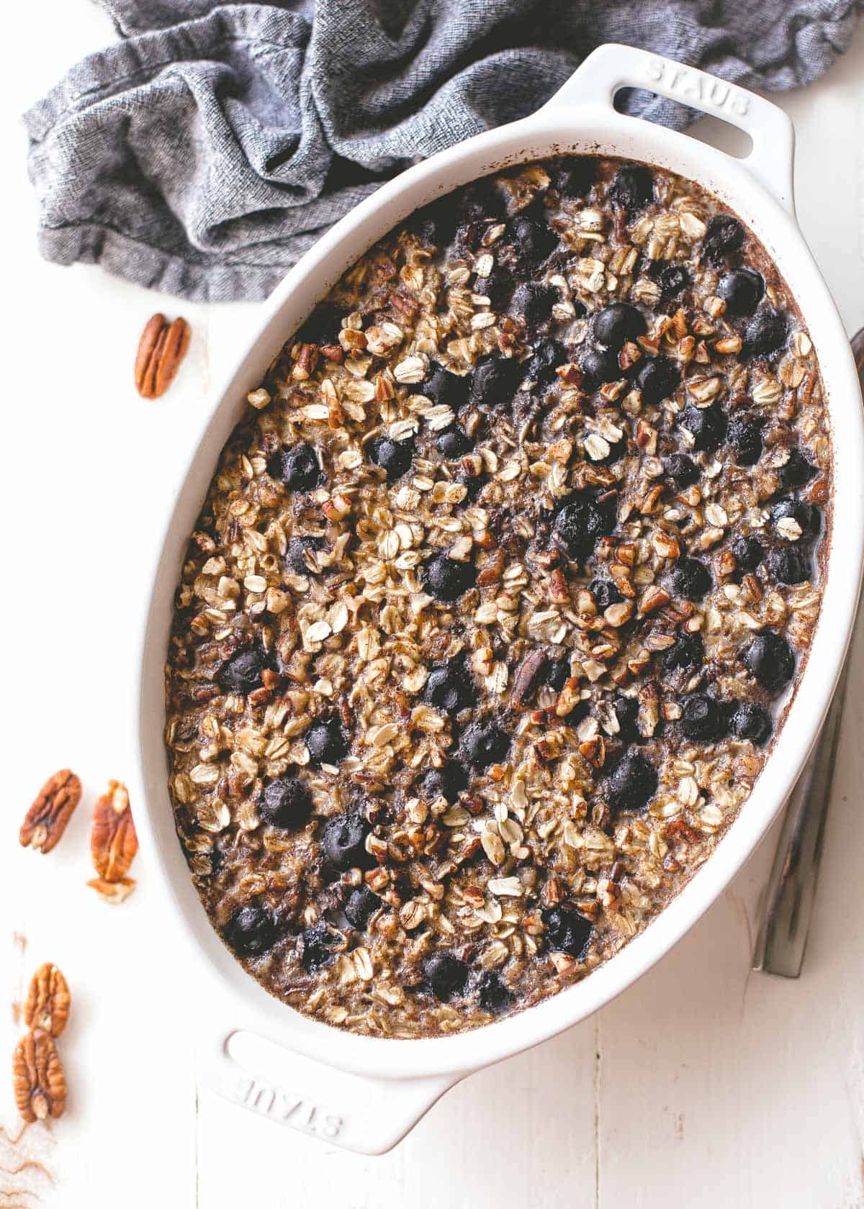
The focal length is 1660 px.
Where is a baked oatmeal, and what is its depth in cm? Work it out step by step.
Location: (500, 597)
Opposite edges: (325, 1020), (669, 174)
Span in the image = sqrt((669 - 325)^2 + (1020 - 174)^2) = 913 px
True span: about 27.8 cm
Depth = focal length * true span / span in the image = 1660 * 27.8 / 913 = 50.5 cm
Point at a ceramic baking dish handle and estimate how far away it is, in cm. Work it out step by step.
Location: (316, 1092)
Opposite edges: (197, 1063), (417, 1118)
Span in the image = sqrt((417 - 197)^2 + (1118 - 1063)^2) = 227 px
True span: about 6.7 cm
Depth = focal length * true span / span in the image = 1660 * 6.7 / 227 = 49.0 cm
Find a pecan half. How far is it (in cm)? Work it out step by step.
Location: (113, 833)
Opposite edges: (111, 880), (114, 781)
Span in the image = sqrt((114 - 111)^2 + (880 - 781)^2) = 99 px
True span: about 3.5 cm
Depth = focal length * true span / span in the image = 1660 * 3.5 / 99 = 58.7 cm
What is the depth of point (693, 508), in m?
0.497
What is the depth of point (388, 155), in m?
0.549
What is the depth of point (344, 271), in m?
0.517
